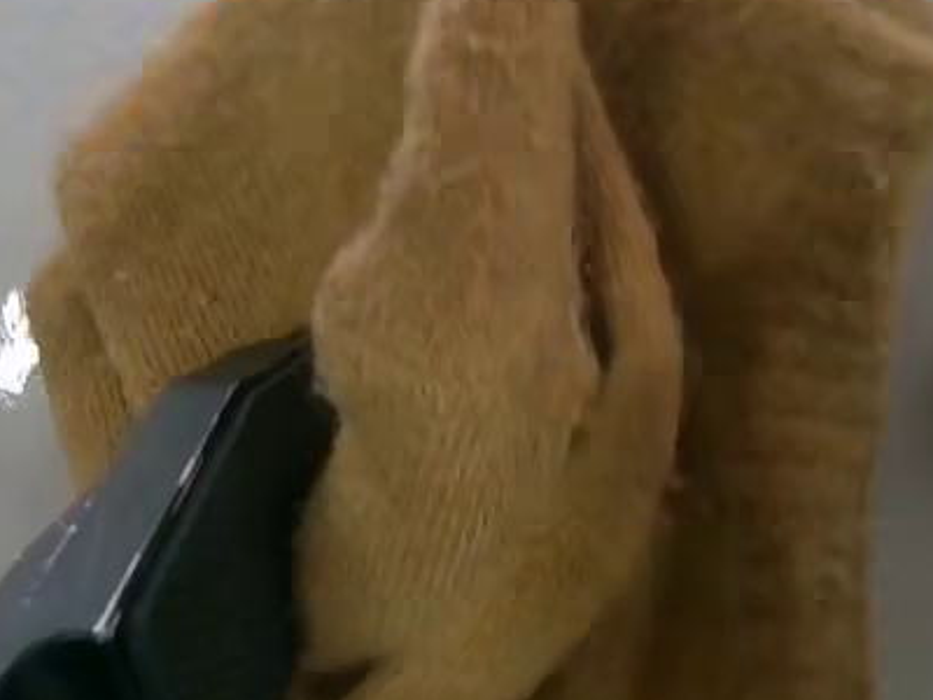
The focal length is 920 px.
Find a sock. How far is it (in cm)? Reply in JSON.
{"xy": [542, 288], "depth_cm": 6.9}
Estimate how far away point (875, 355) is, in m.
0.08
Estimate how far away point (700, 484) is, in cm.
8.3
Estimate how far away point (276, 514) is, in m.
0.07
